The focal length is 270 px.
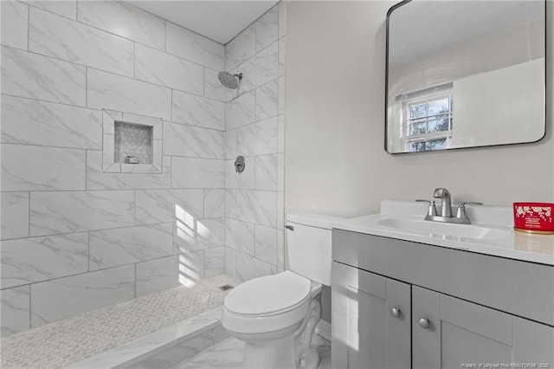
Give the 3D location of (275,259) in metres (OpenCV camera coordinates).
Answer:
(-0.01, 0.59, 2.13)

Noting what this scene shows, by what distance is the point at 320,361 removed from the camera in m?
1.57

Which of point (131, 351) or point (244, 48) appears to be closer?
point (131, 351)

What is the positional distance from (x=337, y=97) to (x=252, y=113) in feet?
2.97

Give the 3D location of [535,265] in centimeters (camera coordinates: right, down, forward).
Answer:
(67, 21, 69)

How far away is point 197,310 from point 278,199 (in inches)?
40.4

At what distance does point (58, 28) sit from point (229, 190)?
5.69 ft

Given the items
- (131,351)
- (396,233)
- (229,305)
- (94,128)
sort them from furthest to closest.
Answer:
(94,128) > (131,351) > (229,305) > (396,233)

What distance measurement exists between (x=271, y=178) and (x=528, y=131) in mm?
1552

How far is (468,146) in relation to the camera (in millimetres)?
1190

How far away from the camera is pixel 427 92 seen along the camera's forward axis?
1320 millimetres

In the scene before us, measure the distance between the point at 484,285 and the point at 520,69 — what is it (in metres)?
0.88

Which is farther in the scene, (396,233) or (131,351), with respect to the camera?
(131,351)

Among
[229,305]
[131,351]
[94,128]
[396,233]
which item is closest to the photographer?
[396,233]

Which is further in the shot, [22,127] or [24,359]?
[22,127]

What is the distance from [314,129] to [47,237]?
1948mm

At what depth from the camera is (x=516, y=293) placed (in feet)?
2.35

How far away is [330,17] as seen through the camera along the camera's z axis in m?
1.76

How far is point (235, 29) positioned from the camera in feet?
8.09

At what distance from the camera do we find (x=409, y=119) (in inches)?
54.4

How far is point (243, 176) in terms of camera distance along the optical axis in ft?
8.11

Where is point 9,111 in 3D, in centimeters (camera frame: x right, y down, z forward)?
(-167, -46, 168)

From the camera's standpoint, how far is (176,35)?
239cm
